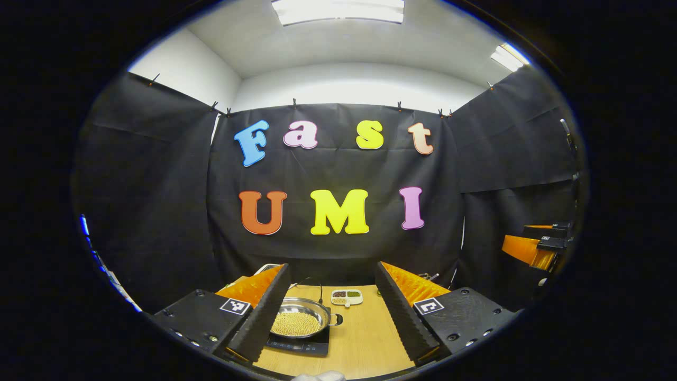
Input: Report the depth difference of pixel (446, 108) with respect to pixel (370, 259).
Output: 213mm
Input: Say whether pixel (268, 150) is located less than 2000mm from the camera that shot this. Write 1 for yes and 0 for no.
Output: 1
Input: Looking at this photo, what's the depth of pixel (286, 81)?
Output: 1262mm
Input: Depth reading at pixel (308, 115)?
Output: 1033mm
